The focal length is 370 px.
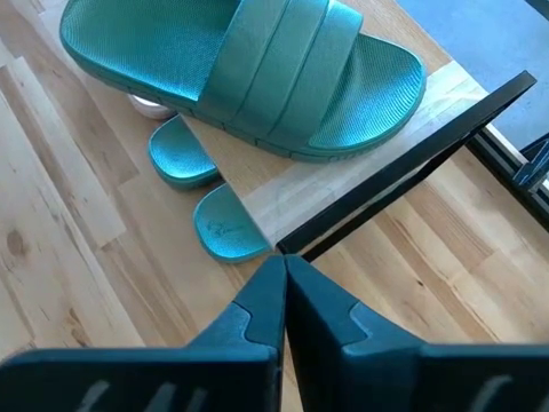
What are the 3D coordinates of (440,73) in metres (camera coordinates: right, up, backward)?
(0.125, 0.099, -0.287)

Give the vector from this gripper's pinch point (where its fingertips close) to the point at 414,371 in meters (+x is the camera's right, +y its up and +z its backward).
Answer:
(0.010, 0.002, 0.071)

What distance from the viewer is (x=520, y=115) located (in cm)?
147.1

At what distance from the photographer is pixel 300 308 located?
0.083 meters

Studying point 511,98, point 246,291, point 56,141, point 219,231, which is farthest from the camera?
point 56,141

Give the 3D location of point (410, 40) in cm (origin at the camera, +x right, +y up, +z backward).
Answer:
(10.5, 12.8, -29.5)

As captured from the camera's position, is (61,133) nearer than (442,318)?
No

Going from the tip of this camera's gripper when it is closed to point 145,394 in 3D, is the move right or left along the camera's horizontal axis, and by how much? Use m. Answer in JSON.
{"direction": "left", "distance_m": 0.016}

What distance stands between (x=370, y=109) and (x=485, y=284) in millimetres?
251

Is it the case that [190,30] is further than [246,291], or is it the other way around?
[190,30]

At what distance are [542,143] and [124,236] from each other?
0.465 metres

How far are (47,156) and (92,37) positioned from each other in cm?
21.7

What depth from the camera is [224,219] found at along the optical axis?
374 mm

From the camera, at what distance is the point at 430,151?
23.4cm

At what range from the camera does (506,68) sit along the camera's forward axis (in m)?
1.538

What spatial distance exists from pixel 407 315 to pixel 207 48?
0.307m

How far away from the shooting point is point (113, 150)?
421 millimetres

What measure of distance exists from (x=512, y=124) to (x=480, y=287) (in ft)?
4.376

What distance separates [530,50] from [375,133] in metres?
1.736

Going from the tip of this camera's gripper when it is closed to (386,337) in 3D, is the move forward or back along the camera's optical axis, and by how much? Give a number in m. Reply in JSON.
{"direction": "back", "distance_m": 0.047}

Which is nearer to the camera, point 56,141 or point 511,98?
point 511,98

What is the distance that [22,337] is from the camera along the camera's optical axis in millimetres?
359

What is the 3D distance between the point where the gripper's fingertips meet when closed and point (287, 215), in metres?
0.141

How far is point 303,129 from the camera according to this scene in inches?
9.15

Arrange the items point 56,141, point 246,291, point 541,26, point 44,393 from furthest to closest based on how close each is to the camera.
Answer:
point 541,26 → point 56,141 → point 246,291 → point 44,393

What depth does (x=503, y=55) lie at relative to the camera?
1.554 metres

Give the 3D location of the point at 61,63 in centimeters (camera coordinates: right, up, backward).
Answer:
(-27.1, 18.1, -45.4)
